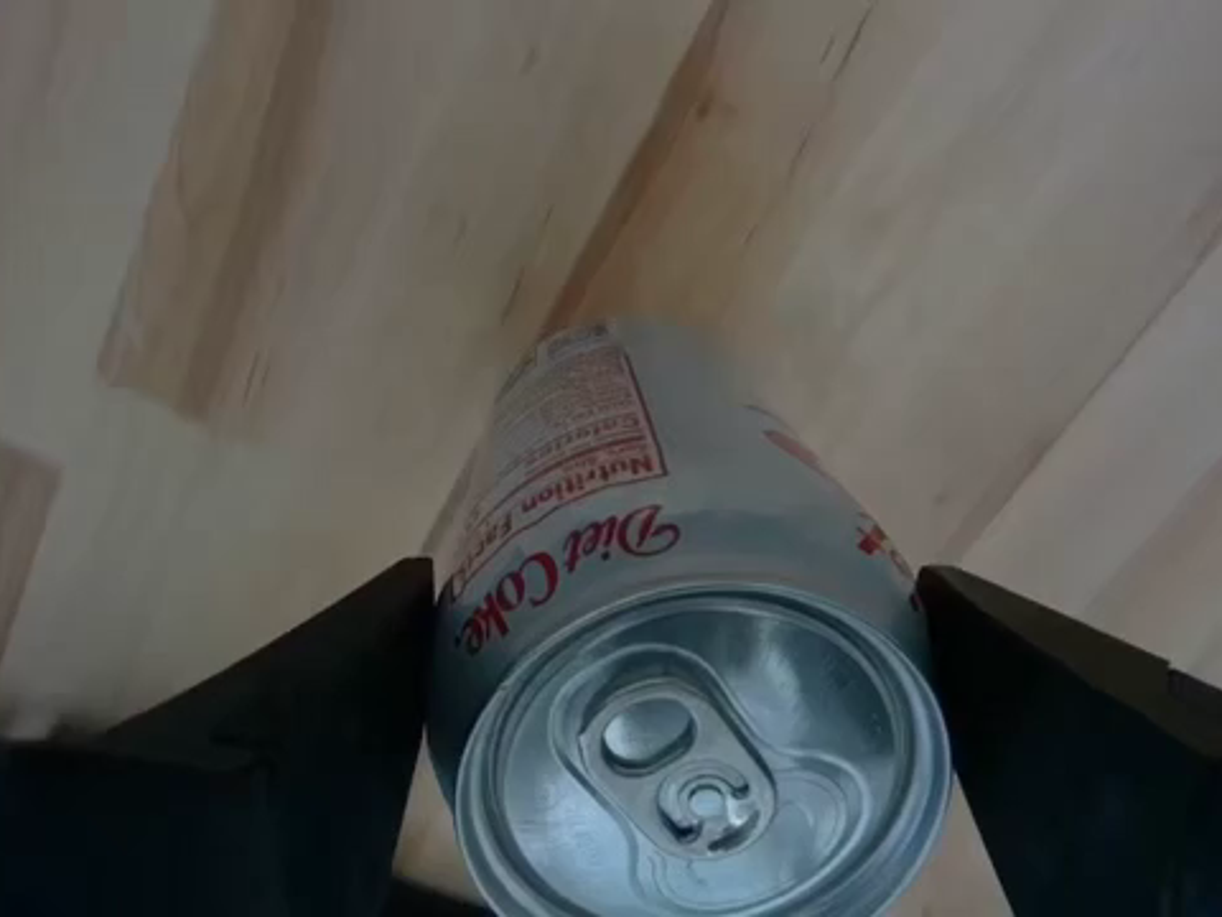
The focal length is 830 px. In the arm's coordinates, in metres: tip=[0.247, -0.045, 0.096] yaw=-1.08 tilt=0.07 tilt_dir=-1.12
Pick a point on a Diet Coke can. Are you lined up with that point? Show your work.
Diet Coke can: at (681, 689)
Spot straight below the gripper: (697, 610)
Gap right in the image ≈ -0.006 m
Gap up in the image ≈ 0.003 m
Image right, in the arm's axes = (cos(yaw), sin(yaw)) = (cos(-1.08), sin(-1.08)) = (0.471, -0.882)
Image up, in the arm's axes = (-sin(yaw), cos(yaw)) = (0.882, 0.471)
Move = gap right × image right + gap up × image up = -0.006 × (0.471, -0.882) + 0.003 × (0.882, 0.471) = (0.000, 0.007) m
New position = tip + move = (0.247, -0.045) + (0.000, 0.007) = (0.247, -0.038) m
Length of the move = √(0.000² + 0.007²) = 0.007 m
Lined up (within 0.02 m)? 0.007 < 0.02, so yes
